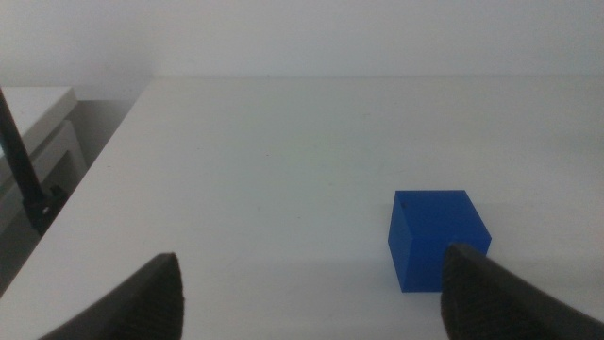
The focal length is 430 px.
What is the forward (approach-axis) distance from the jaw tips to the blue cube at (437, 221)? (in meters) 0.148m.
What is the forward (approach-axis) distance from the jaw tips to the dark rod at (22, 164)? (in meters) 0.301m.
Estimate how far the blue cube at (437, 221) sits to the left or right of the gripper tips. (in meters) Right: 0.085m.
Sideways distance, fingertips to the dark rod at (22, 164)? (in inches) Left: 11.1in.
